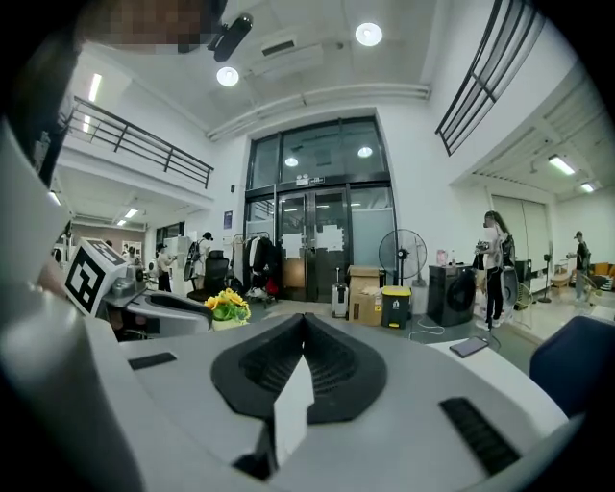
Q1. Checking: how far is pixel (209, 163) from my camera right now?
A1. roughly 141.8in

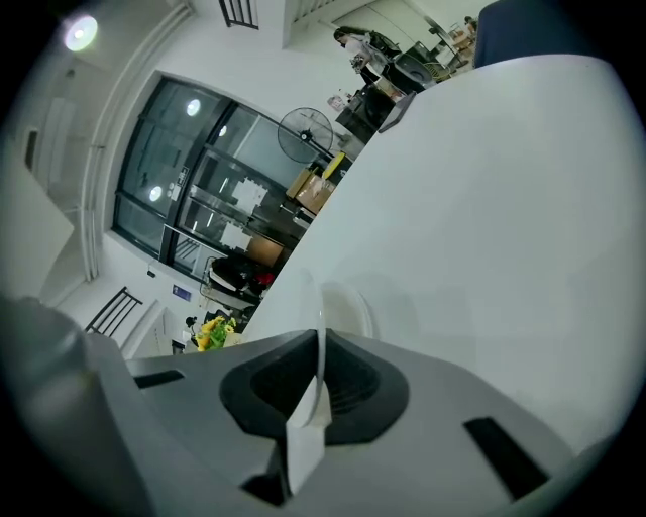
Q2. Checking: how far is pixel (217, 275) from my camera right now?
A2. roughly 91.1in

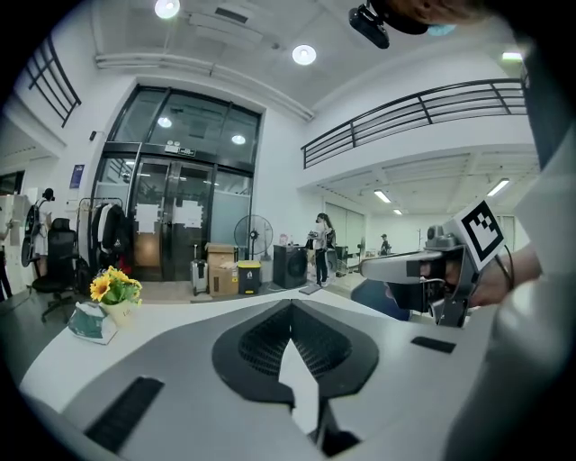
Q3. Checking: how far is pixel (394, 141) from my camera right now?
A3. roughly 65.0in

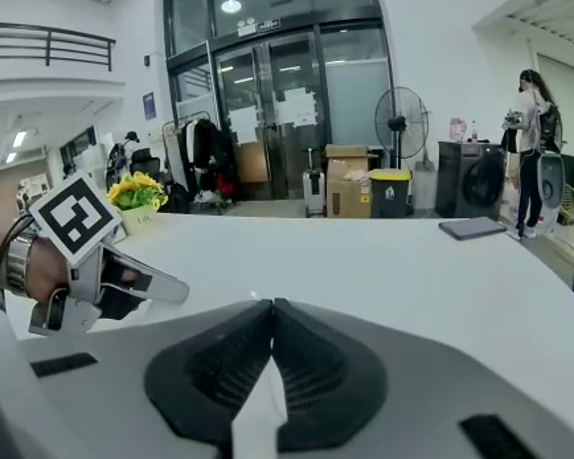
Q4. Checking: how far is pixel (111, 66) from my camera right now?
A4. roughly 91.4in

